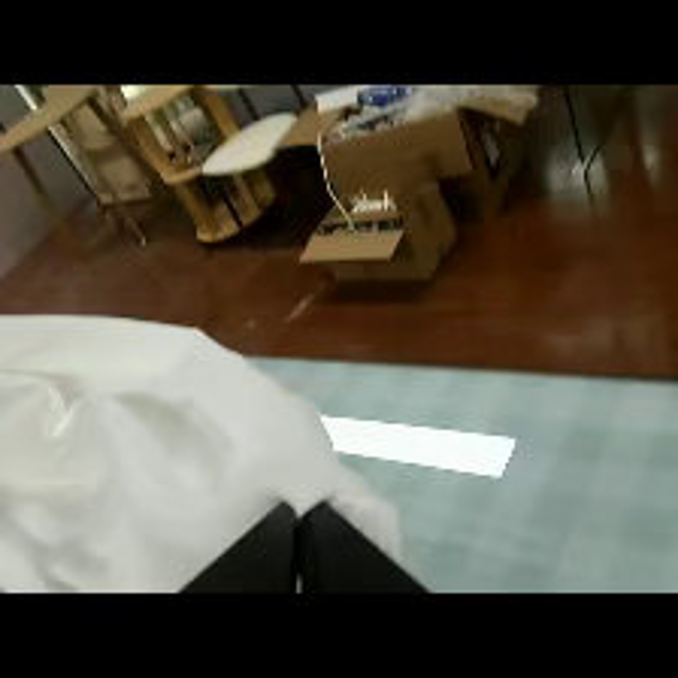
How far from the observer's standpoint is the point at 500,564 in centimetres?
58.3

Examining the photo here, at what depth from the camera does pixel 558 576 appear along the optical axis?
0.554 metres

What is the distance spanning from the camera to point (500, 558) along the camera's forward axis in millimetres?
587

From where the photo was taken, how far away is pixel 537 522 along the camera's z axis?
1.944 feet

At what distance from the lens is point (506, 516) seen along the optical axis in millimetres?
610

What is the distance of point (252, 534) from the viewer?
0.531 ft
